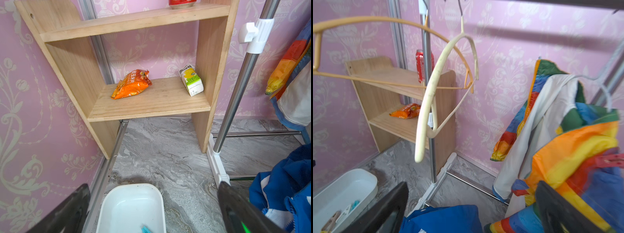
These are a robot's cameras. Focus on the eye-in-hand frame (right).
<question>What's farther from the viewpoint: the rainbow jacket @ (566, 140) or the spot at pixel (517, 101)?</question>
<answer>the spot at pixel (517, 101)</answer>
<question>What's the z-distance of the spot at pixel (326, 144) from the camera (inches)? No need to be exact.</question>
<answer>23in</answer>
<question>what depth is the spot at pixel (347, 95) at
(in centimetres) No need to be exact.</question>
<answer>59cm</answer>
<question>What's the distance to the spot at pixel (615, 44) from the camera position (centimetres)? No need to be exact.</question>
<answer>33cm</answer>
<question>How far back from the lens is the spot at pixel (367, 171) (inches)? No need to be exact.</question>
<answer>24in</answer>
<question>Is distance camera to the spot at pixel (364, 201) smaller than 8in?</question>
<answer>no</answer>
